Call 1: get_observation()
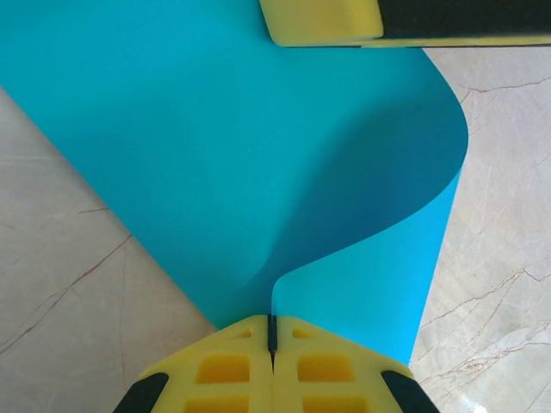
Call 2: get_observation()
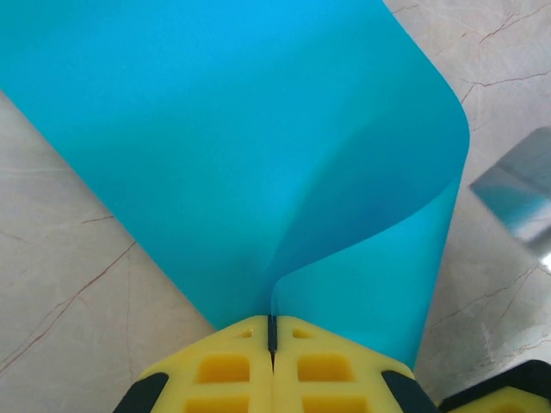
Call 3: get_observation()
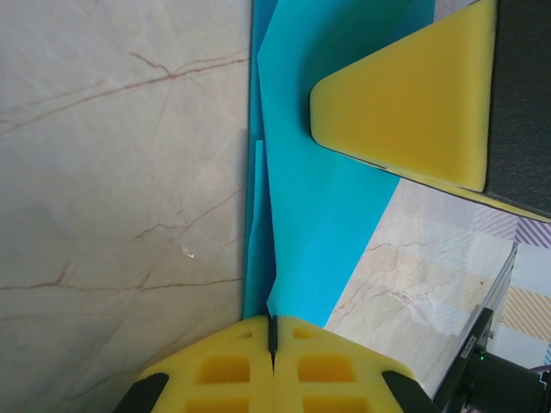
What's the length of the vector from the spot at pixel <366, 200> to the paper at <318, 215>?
0.028 meters
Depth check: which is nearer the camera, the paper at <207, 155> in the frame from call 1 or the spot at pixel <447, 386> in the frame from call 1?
the paper at <207, 155> in the frame from call 1
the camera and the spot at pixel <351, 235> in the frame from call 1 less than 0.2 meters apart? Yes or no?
yes
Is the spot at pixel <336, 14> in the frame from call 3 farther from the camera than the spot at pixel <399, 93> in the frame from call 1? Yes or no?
no
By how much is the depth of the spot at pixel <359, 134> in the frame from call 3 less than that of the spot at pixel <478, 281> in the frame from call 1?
0.062 meters
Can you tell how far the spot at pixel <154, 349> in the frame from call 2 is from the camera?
0.083 meters
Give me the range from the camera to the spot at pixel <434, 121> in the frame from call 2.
0.114 meters
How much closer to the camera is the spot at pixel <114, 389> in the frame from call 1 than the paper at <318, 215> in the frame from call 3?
0.021 meters
